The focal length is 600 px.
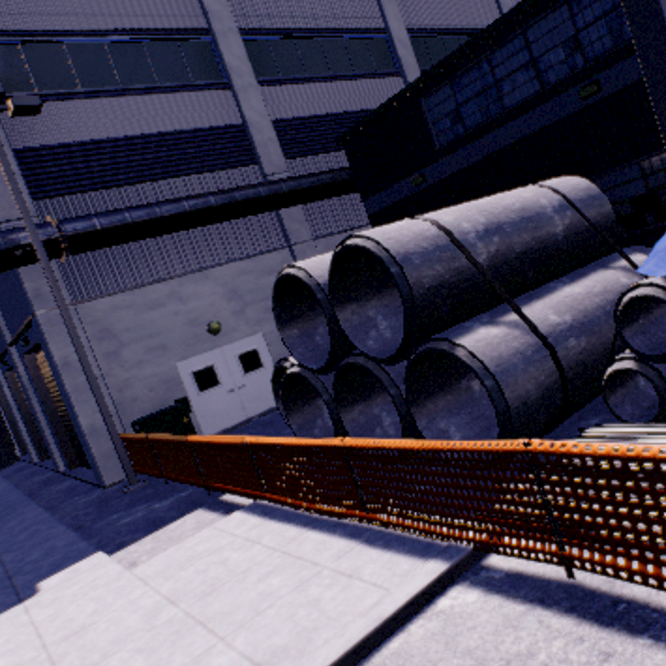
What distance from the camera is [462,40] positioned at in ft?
90.8

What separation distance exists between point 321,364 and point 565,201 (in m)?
5.40

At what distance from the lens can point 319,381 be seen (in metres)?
11.3

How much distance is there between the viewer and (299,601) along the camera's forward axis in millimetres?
6330

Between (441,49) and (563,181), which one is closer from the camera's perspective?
(563,181)

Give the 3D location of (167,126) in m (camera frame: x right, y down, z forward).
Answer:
(-5.07, -6.61, 19.98)

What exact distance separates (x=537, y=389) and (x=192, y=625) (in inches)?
194

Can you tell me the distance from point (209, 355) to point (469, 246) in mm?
12506

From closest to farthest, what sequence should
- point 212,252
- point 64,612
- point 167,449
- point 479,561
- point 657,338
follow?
point 479,561, point 657,338, point 64,612, point 167,449, point 212,252

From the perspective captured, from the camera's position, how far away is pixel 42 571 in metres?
11.3

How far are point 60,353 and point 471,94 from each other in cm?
1296

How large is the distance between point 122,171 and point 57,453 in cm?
1152

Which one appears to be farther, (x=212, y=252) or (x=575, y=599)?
(x=212, y=252)

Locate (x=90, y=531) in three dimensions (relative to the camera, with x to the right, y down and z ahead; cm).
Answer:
(-487, 409, 1344)

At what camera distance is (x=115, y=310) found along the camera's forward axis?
1854 centimetres

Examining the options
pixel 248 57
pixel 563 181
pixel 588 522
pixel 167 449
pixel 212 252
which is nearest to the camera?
pixel 588 522

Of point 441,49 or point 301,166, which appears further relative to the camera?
point 441,49

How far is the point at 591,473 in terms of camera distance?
4.43 m

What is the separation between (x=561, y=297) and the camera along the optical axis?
8896 mm

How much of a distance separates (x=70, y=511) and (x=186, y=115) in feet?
40.6

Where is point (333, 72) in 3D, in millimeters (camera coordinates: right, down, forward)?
(144, -10297, 23648)

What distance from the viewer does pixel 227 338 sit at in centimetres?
2008

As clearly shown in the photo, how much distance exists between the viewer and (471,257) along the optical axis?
8733mm
